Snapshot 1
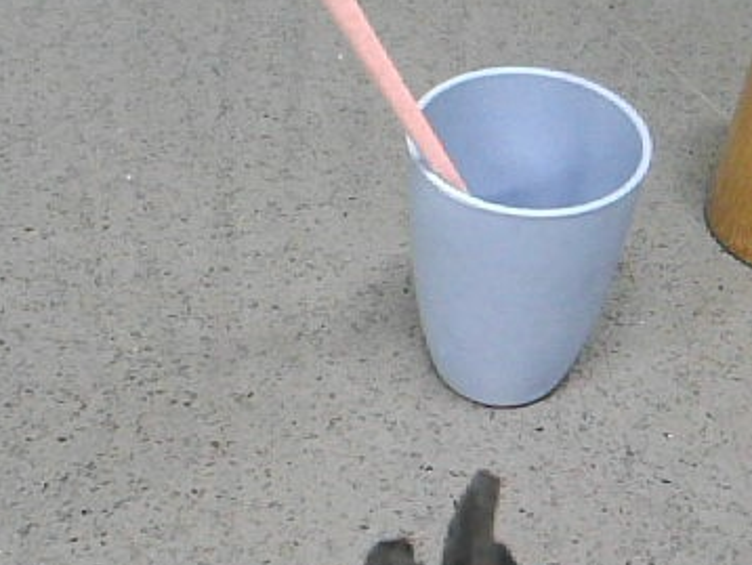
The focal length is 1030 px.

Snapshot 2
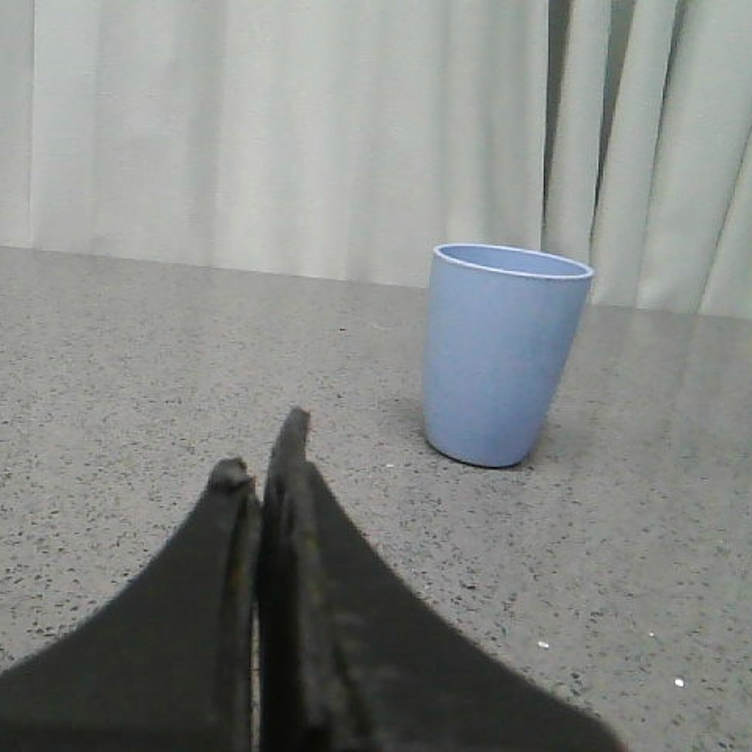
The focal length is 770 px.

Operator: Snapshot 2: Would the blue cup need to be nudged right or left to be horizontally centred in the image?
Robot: left
